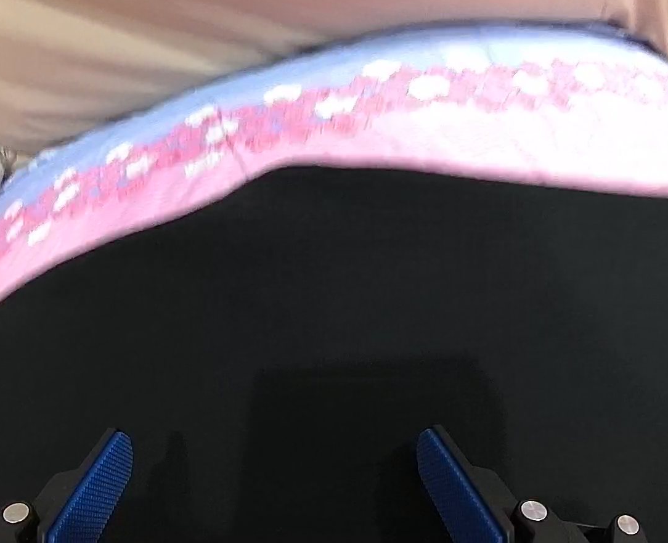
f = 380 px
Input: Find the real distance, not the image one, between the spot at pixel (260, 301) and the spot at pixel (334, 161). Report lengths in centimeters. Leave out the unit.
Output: 12.7
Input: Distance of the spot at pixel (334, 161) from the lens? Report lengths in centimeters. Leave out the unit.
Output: 24.4
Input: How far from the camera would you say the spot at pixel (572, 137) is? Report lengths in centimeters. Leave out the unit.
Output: 22.8
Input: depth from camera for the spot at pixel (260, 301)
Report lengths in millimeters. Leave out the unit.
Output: 156
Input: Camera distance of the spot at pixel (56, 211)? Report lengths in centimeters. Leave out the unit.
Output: 30.8
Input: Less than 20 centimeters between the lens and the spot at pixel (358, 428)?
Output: yes
